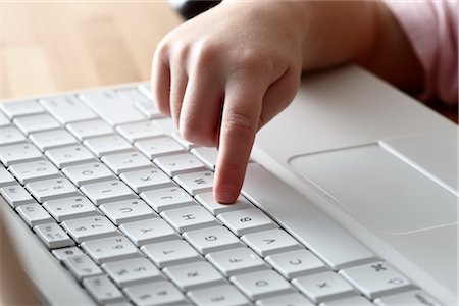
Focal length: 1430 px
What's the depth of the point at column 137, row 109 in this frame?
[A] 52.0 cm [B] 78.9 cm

B

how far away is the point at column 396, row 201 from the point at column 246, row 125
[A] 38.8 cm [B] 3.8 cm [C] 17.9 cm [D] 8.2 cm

D

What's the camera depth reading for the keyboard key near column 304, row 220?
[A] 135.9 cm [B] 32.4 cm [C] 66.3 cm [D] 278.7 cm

C

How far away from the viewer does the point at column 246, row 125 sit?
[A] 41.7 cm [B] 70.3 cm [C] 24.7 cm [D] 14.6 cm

B

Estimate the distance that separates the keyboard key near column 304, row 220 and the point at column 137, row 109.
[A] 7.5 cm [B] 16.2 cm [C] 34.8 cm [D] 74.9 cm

B

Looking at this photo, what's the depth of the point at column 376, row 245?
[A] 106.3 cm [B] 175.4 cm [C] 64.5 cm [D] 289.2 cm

C

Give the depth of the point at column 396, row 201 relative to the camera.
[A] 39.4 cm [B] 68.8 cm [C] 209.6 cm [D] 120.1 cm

B

